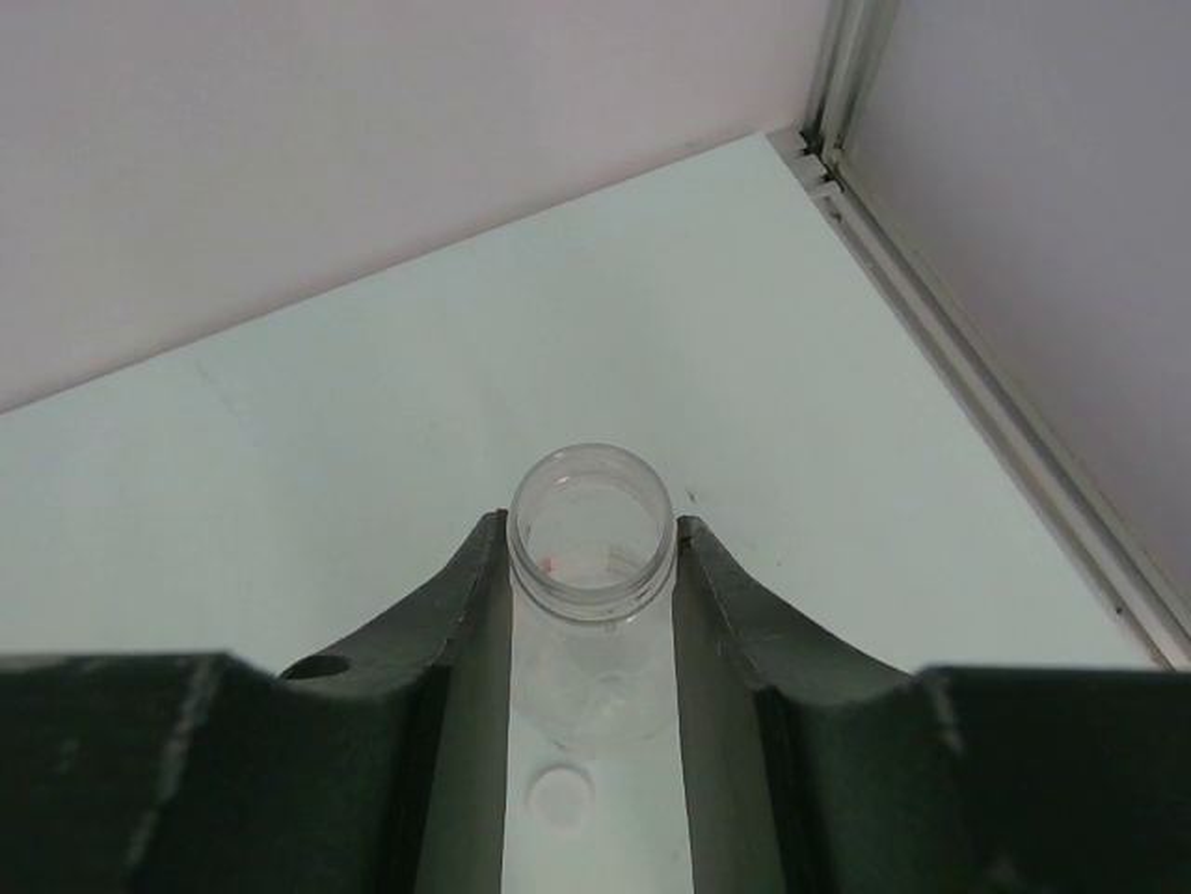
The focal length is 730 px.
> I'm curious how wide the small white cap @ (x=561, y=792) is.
31mm, roughly.
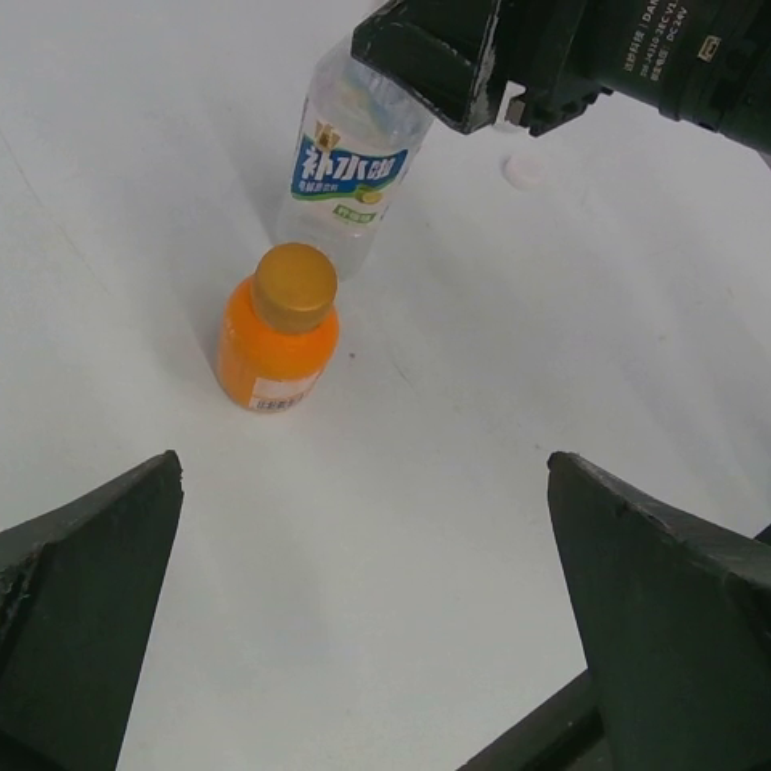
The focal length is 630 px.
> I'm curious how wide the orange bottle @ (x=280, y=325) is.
62mm, roughly.
